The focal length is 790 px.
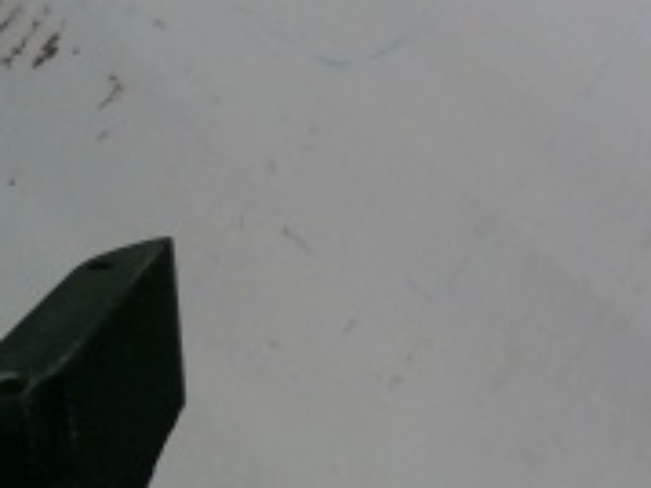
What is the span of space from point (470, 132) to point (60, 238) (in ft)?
0.559

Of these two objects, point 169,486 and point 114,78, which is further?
point 114,78

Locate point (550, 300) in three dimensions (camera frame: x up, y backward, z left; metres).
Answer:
(-0.022, -0.304, -0.088)

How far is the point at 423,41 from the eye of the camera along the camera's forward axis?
321 mm

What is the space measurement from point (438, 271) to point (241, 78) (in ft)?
0.368

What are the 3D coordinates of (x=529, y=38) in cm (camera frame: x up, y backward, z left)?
(8.4, -31.8, -8.3)

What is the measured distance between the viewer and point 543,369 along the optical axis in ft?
0.988

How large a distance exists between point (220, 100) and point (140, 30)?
0.045 metres

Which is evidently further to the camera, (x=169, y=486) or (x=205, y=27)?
(x=205, y=27)

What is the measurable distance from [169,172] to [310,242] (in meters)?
0.064

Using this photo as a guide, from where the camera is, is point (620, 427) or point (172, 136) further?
point (172, 136)

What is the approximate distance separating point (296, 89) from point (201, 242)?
0.238ft

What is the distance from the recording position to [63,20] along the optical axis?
13.22 inches

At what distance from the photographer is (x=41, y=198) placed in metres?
0.327

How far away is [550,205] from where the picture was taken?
30.9cm

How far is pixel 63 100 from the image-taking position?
0.331 metres

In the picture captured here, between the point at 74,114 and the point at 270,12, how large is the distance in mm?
91

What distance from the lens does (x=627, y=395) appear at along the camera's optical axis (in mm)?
297

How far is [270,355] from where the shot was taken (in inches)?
12.25

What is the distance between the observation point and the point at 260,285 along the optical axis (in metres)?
0.315

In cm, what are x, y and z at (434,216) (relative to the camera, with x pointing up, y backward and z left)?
(1.1, -31.2, -4.4)
